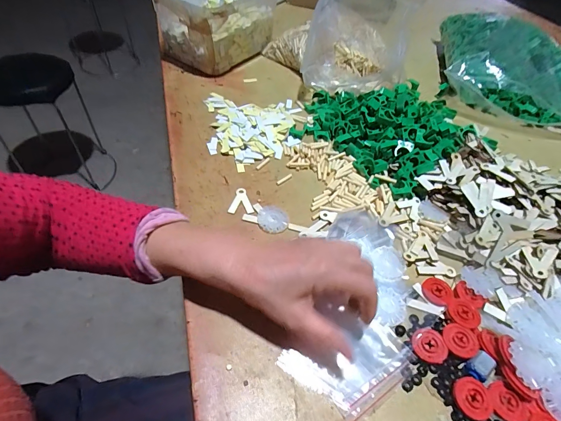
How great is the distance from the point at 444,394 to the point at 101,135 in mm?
1640

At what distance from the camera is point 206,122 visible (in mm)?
528

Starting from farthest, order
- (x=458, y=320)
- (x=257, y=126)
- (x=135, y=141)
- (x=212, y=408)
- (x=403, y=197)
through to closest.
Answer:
(x=135, y=141) → (x=257, y=126) → (x=403, y=197) → (x=458, y=320) → (x=212, y=408)

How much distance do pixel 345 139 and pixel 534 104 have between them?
0.396 metres

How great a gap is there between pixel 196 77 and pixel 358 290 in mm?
529

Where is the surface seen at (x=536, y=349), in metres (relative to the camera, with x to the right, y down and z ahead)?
(0.251, 0.136, 0.316)

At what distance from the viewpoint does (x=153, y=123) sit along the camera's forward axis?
1592 mm

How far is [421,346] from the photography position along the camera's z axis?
12.26 inches

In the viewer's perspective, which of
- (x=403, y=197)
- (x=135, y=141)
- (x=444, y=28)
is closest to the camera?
(x=403, y=197)

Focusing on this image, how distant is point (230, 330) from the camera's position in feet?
1.032

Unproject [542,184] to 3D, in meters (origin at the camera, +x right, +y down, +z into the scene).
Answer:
(0.369, -0.036, 0.453)

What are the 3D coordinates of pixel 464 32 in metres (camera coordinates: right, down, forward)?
(0.377, -0.364, 0.657)

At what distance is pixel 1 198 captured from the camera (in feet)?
0.841

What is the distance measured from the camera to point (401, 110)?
0.493 meters

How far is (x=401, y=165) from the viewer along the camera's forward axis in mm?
463

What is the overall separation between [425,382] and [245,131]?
0.396 meters

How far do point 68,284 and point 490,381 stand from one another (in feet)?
4.214

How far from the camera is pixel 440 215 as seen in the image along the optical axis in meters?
0.427

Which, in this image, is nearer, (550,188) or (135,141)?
(550,188)

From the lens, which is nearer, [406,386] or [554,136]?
[406,386]

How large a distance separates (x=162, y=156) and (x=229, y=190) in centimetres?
126.9

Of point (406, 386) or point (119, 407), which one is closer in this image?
point (406, 386)

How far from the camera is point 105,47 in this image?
188.3 centimetres
